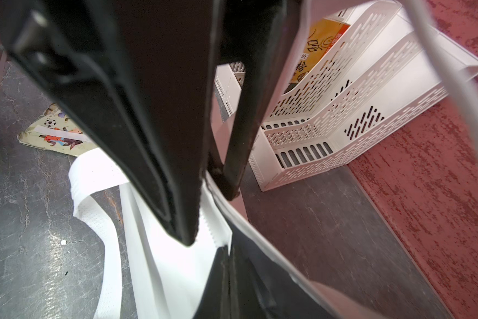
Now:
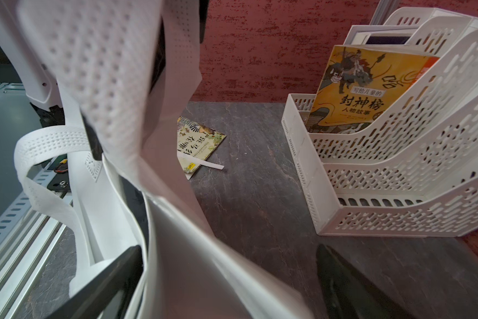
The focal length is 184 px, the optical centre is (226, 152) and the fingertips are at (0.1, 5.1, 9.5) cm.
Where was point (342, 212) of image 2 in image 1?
[283, 173]
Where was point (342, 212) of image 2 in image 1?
[282, 173]
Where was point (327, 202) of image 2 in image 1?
[270, 165]
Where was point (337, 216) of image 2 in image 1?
[279, 176]
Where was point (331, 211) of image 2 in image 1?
[274, 174]
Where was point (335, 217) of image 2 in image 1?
[277, 178]
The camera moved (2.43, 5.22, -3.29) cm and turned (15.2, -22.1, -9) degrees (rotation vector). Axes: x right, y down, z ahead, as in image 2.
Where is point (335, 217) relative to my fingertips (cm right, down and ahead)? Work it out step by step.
Match in image 1: (277, 178)
Lens distortion: small
With the camera's turn undone = (277, 178) rotated by (-15.2, 22.1, 9) degrees = (367, 261)
Disparity in y = 261 - 217 = 44 px
Pixels from centre = 261 - 152 = 109 px
Depth = (focal length * move down - pixels from centre * move ahead) / disparity = (184 * 5.22 - 109 * (-3.29)) / 44 = (960.48 - (-358.61)) / 44 = 1319.09 / 44 = 30.0 cm
Right of the camera: about 17.7 cm
Down from the camera: about 10.0 cm
Offset = (right, down, depth) - fingertips = (17.7, 10.0, 30.0) - (0.1, 5.1, 9.5) = (17.6, 4.9, 20.5) cm
Between the fingers? no
